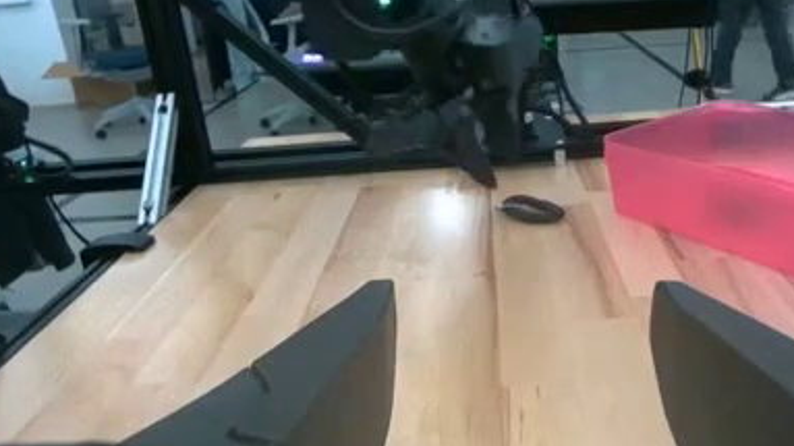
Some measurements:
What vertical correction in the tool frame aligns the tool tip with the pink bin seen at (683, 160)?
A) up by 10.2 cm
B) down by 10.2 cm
B
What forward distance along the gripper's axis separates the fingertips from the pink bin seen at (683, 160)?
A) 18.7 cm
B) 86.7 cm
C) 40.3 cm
C
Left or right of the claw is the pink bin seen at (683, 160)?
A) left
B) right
B
